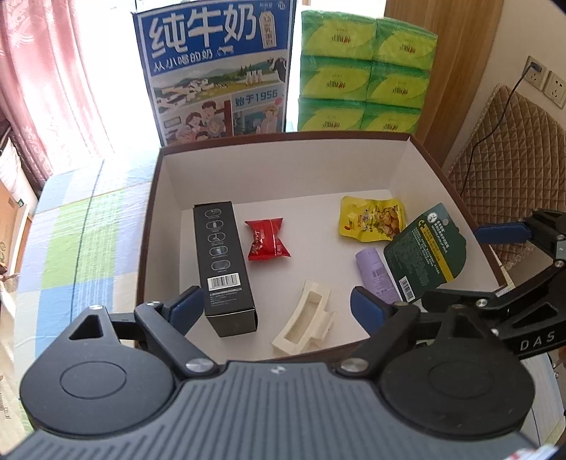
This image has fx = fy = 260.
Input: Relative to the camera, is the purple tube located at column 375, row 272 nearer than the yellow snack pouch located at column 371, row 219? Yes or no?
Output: Yes
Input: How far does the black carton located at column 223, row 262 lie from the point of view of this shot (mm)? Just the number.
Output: 241
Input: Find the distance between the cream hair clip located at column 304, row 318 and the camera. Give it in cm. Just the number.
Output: 27.2
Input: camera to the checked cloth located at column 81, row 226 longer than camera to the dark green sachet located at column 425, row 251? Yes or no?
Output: Yes
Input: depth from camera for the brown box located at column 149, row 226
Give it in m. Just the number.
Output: 0.225
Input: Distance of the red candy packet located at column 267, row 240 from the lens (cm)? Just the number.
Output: 32.3
